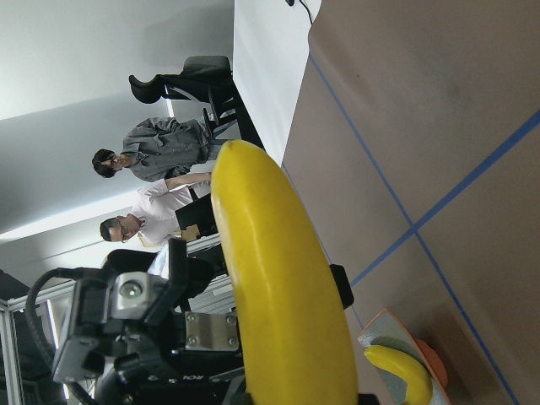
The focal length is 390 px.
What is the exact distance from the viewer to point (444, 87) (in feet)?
1.552

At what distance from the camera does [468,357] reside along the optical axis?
0.590 meters

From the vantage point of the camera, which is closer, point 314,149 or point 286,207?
point 286,207

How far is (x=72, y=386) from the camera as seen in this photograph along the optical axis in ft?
0.816

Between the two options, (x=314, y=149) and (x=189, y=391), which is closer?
(x=189, y=391)

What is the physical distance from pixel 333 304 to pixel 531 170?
350 mm

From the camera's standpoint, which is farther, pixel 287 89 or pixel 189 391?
pixel 287 89

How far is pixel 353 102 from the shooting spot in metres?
0.674

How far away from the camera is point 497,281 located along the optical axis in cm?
48.8

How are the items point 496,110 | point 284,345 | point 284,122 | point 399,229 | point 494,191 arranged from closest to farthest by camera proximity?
1. point 284,345
2. point 496,110
3. point 494,191
4. point 399,229
5. point 284,122

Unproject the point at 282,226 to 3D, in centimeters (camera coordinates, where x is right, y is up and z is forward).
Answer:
(0.5, -1.1, 16.7)

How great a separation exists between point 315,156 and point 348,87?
239 millimetres

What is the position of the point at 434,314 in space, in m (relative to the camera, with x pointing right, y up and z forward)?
(0.271, -0.186, 0.639)

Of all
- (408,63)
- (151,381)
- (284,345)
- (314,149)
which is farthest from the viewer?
(314,149)

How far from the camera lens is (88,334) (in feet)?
0.724

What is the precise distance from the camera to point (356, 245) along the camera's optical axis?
836 mm

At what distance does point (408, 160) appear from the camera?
1.908 ft

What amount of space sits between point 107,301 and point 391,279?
2.010ft

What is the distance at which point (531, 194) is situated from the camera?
1.335 ft

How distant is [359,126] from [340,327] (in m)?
0.575

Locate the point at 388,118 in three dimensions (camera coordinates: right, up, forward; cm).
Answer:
(18.1, 12.7, 59.6)

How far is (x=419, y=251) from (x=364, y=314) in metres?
0.339

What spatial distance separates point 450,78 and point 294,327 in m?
0.422
